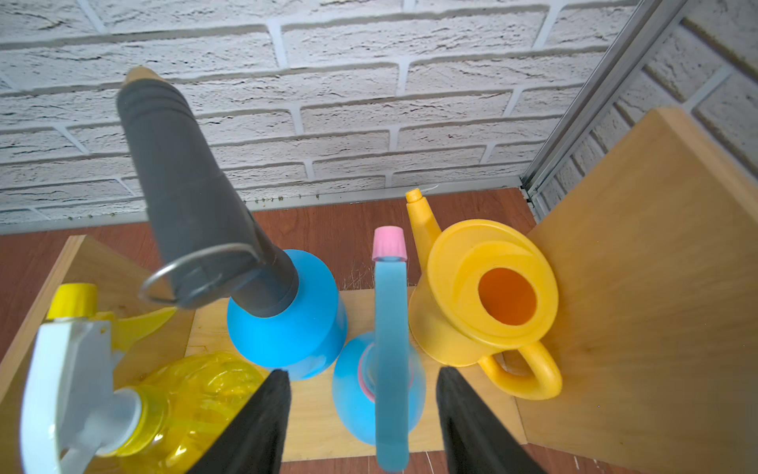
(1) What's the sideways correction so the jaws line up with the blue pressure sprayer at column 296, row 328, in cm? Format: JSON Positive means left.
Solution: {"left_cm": 5.1}
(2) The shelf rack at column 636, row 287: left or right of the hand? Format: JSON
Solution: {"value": "right"}
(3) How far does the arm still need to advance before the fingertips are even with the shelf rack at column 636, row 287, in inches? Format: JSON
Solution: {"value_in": 2.0}
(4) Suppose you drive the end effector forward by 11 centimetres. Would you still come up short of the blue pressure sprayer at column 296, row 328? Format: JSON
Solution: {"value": false}
